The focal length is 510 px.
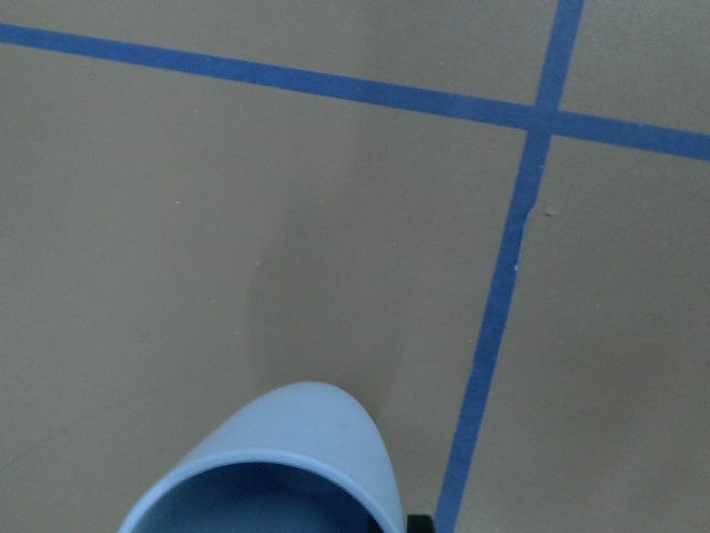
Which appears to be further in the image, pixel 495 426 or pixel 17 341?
pixel 17 341

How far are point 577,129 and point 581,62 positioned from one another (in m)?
0.027

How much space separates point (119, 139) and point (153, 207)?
0.126 feet

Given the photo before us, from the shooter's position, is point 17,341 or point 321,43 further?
point 17,341

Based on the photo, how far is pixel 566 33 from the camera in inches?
8.23

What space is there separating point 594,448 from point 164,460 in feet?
0.674

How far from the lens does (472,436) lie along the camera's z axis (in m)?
0.229

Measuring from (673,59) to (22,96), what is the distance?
12.11 inches

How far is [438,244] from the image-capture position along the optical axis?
0.740 feet

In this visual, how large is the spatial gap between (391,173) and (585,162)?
80 mm

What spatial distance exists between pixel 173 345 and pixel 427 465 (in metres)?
0.136

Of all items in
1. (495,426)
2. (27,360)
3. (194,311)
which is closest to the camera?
(495,426)

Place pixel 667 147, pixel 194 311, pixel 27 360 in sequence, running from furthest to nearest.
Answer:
pixel 27 360 → pixel 194 311 → pixel 667 147

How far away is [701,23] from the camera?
19.9 cm

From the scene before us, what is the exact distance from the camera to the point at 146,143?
25.3cm

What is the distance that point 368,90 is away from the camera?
227mm

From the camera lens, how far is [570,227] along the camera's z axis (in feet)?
0.703

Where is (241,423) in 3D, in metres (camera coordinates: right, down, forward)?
(-0.031, 0.044, 0.143)

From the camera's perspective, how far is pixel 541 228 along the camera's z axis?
217mm

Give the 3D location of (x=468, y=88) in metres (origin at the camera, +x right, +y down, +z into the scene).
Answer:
(0.049, -0.076, 0.220)

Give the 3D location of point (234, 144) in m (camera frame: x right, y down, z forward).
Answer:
(-0.056, -0.057, 0.243)

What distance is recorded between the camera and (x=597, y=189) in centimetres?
21.1

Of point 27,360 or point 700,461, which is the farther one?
point 27,360
